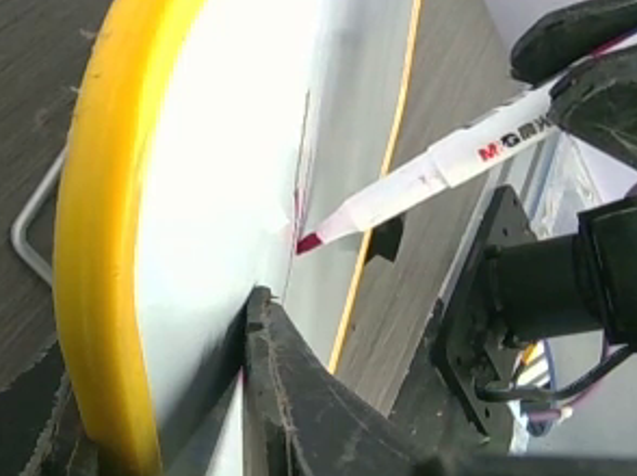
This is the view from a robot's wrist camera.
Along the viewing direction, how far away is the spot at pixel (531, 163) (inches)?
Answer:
Somewhere near 28.0 inches.
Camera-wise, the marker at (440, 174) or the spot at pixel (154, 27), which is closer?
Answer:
The spot at pixel (154, 27), I think.
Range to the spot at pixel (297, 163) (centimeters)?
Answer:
Looks like 16.8 centimeters.
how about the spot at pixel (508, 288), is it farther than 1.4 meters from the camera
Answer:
No
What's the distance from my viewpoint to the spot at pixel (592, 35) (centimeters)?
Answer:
Roughly 17.3 centimeters from the viewpoint.
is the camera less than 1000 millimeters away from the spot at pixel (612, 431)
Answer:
Yes
